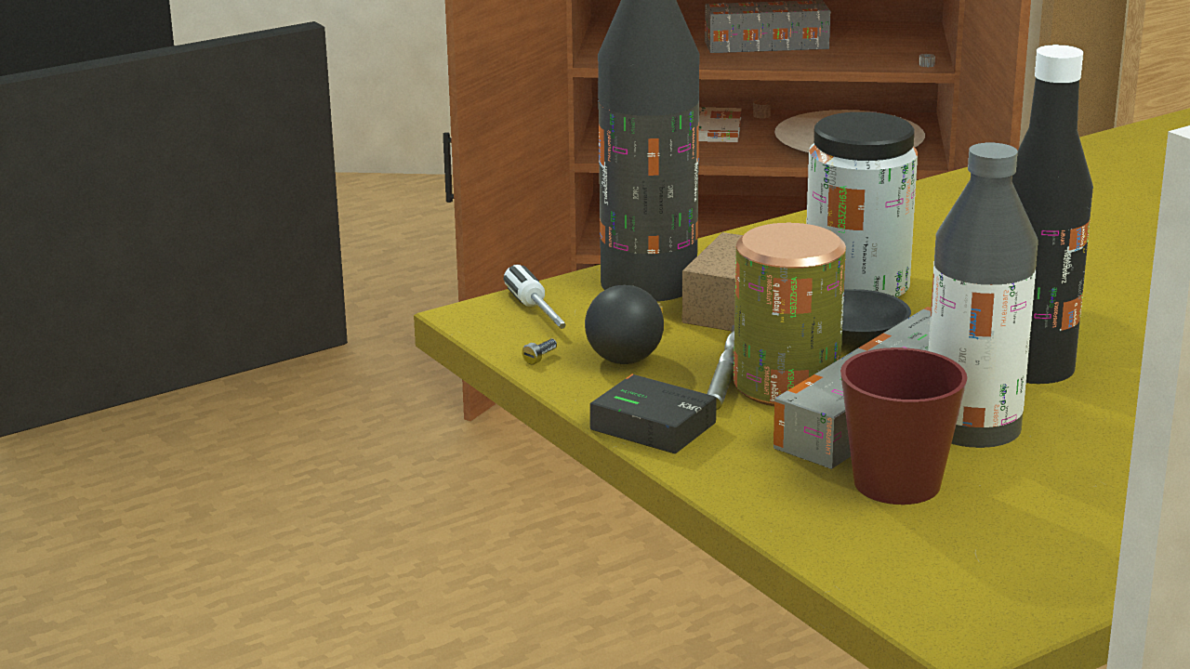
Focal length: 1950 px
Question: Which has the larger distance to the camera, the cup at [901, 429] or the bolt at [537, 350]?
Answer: the bolt

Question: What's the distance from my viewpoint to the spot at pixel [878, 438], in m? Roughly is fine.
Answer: 1.2 metres

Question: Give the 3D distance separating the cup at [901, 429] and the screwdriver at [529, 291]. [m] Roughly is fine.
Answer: 0.4 metres

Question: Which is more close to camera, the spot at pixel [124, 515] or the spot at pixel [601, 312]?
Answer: the spot at pixel [601, 312]

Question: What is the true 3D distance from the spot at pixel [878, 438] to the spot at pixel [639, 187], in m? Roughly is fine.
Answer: 0.4 metres

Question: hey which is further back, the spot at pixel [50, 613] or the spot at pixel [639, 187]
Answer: the spot at pixel [50, 613]

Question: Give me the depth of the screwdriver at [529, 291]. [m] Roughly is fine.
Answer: 1.5 metres

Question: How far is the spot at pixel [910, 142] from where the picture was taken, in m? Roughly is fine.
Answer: 1.5 metres

